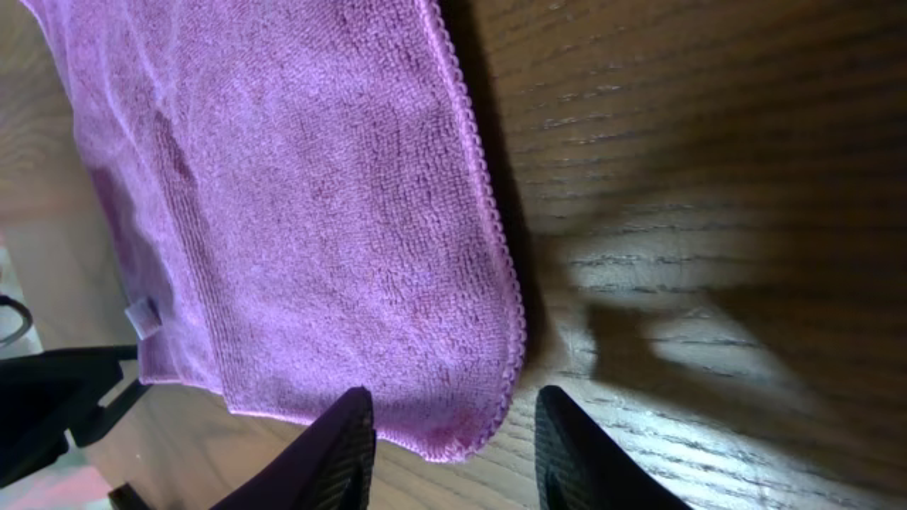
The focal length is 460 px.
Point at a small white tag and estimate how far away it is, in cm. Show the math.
Pixel: (139, 312)
Opposite edges: (135, 302), (153, 334)
Apparent size = sqrt((153 - 135)**2 + (334 - 302)**2) = 37 px
True size ~ 2.3 cm
Depth = focal length * true size / apparent size = 460 * 2.3 / 37 = 28.6 cm
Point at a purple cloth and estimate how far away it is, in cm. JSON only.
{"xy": [278, 140], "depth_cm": 15.0}
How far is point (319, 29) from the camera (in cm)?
12.0
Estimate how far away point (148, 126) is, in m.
0.209
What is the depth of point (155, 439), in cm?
39.7
